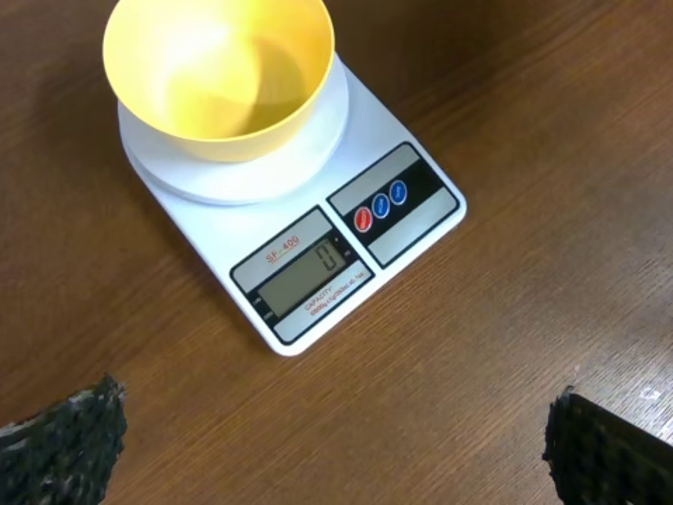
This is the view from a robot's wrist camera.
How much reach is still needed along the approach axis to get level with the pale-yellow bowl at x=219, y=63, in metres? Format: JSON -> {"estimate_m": 0.235}
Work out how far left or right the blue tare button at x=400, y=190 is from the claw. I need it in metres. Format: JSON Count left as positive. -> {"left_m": -0.037}
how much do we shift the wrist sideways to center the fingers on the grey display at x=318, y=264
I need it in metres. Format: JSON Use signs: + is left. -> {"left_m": 0.014}
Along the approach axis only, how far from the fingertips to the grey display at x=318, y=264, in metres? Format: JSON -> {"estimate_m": 0.171}
